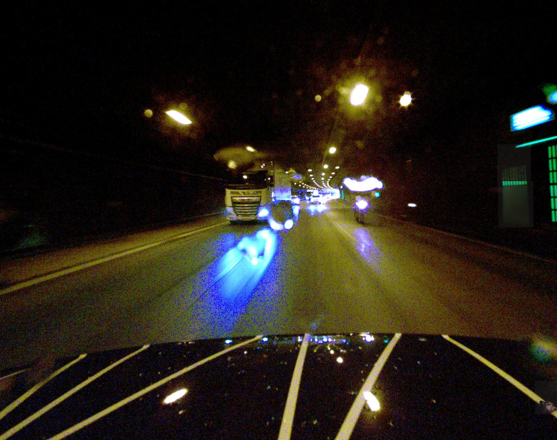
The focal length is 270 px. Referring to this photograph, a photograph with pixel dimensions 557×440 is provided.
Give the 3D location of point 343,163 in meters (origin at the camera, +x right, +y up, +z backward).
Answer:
(7.67, 6.63, -30.31)

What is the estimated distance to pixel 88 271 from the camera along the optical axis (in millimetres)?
7144

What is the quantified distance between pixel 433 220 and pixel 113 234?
603 inches

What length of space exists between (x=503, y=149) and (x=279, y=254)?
8330mm

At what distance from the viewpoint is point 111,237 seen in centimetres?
1246

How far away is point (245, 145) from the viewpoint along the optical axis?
16954 mm

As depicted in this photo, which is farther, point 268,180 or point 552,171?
point 268,180

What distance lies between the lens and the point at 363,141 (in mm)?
17789

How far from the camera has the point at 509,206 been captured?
8278 millimetres

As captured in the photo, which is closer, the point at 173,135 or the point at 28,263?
the point at 28,263

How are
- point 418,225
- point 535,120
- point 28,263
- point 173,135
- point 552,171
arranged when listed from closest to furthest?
point 535,120
point 552,171
point 28,263
point 418,225
point 173,135

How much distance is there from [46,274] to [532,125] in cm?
1317

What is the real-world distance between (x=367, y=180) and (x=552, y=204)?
2411 centimetres

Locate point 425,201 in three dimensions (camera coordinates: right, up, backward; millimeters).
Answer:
(8629, 1071, -14829)

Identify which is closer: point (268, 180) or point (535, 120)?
point (535, 120)

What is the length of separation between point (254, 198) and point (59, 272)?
30.5ft

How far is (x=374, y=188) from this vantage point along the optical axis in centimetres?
2754

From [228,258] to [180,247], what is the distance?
3003mm

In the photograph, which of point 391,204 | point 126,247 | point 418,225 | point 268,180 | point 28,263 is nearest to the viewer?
point 28,263

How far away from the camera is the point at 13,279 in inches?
271

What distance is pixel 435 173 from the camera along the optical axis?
1321cm

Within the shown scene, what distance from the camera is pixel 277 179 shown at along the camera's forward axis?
62.8 feet

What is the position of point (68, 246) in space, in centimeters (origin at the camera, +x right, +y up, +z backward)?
(-748, -90, -1067)
